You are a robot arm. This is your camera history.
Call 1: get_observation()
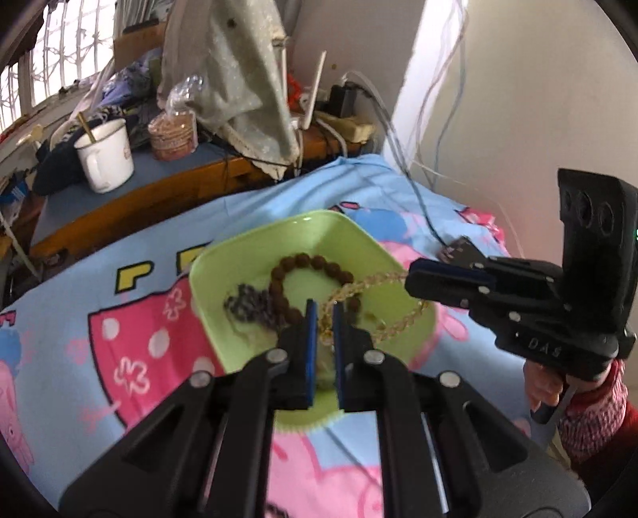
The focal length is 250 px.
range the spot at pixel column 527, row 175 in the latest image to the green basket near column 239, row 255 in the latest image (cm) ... 53.5
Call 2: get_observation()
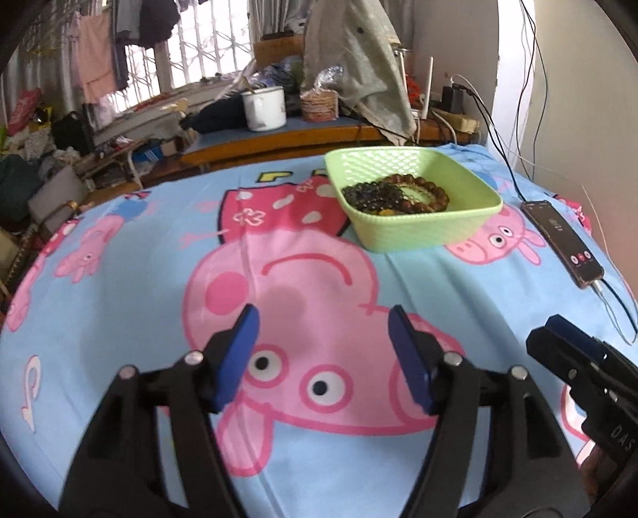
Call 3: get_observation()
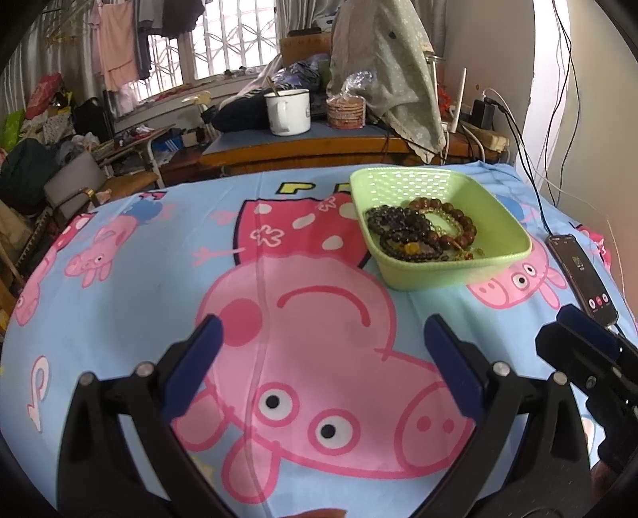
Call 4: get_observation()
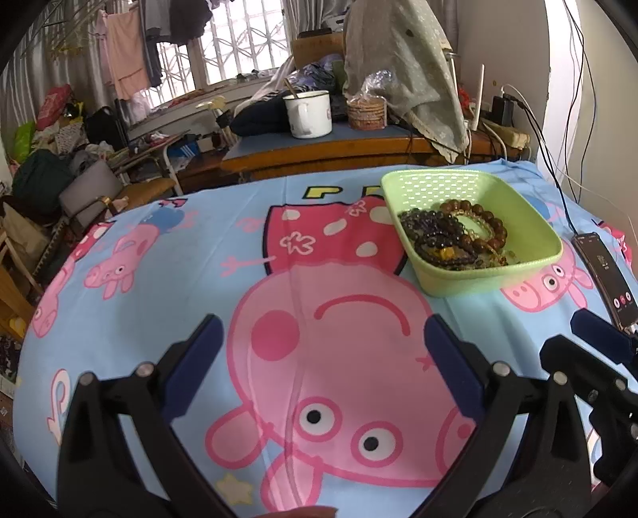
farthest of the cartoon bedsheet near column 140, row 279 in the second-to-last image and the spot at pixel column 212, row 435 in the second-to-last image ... cartoon bedsheet near column 140, row 279 in the second-to-last image
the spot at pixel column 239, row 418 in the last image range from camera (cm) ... 14.1
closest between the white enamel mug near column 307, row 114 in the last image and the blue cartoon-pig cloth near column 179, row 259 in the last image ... blue cartoon-pig cloth
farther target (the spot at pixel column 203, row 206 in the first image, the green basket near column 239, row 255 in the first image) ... spot at pixel column 203, row 206 in the first image
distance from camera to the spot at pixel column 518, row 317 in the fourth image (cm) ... 16.6
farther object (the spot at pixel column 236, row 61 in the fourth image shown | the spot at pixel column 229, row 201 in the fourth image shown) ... spot at pixel column 236, row 61 in the fourth image shown
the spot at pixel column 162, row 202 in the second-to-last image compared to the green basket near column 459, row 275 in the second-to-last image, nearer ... green basket near column 459, row 275 in the second-to-last image
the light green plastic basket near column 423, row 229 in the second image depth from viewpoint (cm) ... 19.8
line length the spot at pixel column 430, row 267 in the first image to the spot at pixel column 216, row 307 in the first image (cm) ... 17.7
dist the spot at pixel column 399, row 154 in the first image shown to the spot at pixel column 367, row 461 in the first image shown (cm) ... 50.0
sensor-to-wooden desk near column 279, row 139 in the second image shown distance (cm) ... 44.4
